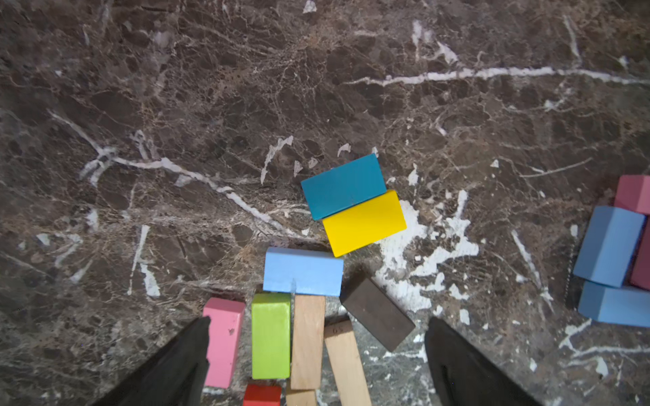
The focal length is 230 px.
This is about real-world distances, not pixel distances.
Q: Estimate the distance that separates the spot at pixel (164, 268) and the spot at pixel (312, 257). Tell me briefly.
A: Estimated: 12.0 centimetres.
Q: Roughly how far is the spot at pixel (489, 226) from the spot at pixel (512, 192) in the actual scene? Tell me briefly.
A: Close to 3.4 centimetres.
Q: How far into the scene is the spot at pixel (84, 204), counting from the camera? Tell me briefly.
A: Somewhere near 17.5 centimetres.
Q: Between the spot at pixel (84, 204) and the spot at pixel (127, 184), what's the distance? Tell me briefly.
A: Roughly 3.5 centimetres.
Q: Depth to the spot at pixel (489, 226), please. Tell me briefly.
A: That's 19.7 centimetres.
